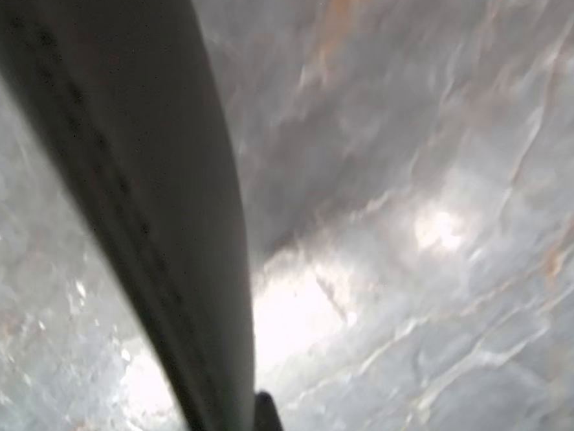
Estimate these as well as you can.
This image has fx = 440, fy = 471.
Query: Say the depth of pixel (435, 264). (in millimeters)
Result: It's 132 millimeters away.
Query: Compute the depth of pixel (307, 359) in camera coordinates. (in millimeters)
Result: 142 millimeters from the camera.
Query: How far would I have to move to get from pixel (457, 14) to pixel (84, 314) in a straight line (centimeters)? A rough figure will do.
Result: Straight line: 13 centimeters.
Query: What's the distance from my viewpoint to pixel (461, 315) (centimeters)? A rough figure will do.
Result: 14 centimeters, roughly.
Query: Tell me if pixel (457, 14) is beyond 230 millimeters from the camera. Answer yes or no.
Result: No
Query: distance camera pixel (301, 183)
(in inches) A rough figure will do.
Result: It's roughly 5 inches from the lens.
